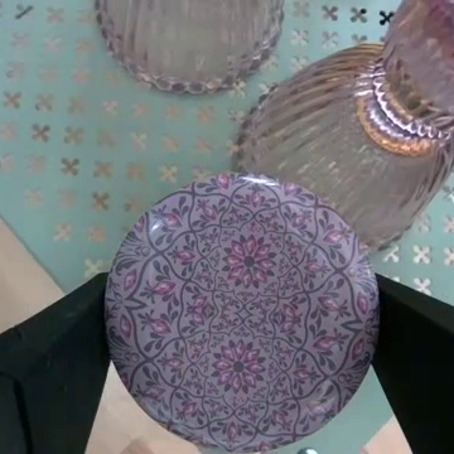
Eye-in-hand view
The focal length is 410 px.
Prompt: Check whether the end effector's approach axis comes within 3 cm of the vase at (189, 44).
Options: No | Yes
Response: No

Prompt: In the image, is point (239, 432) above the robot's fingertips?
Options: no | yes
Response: no

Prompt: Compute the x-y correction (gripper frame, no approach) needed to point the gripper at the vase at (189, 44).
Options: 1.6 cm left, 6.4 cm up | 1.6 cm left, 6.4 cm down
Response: 1.6 cm left, 6.4 cm up

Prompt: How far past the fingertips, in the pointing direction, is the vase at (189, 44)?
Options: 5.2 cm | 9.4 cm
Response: 5.2 cm

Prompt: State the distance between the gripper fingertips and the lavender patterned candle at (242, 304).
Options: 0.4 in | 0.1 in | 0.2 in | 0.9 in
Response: 0.9 in

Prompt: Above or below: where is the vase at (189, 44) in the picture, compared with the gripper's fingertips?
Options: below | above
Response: above

